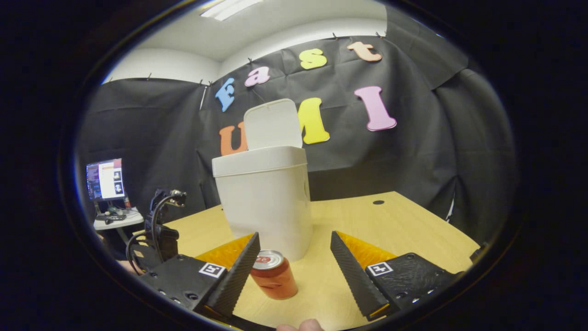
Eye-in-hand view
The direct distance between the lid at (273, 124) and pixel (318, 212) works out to 438 millimetres.
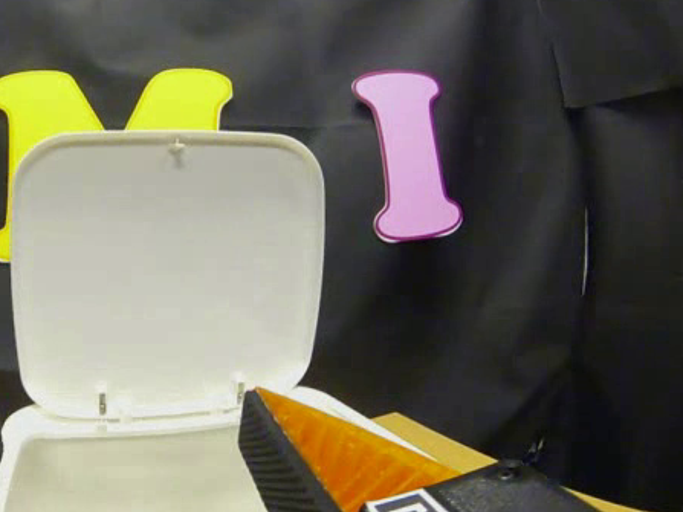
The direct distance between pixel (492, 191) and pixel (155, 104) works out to 567 millimetres.
